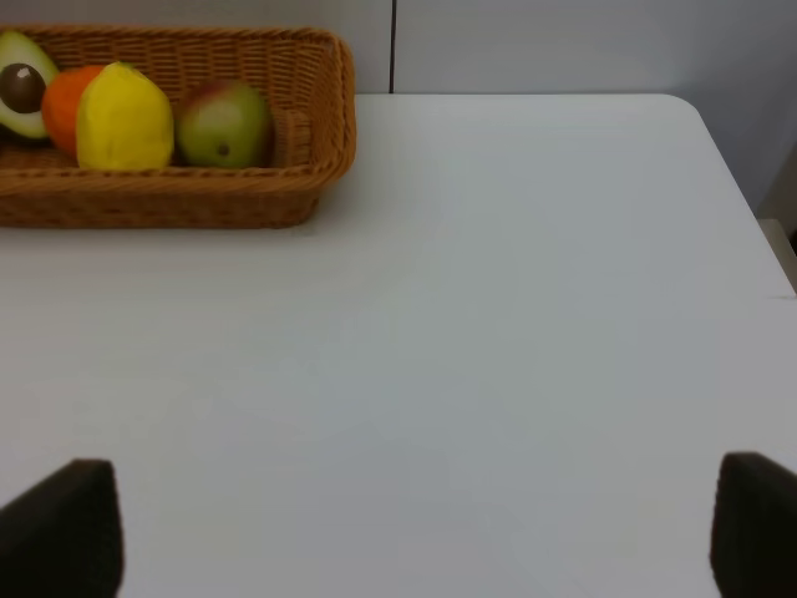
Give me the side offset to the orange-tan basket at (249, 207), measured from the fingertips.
left: 10.8cm

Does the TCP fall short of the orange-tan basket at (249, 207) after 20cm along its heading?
yes

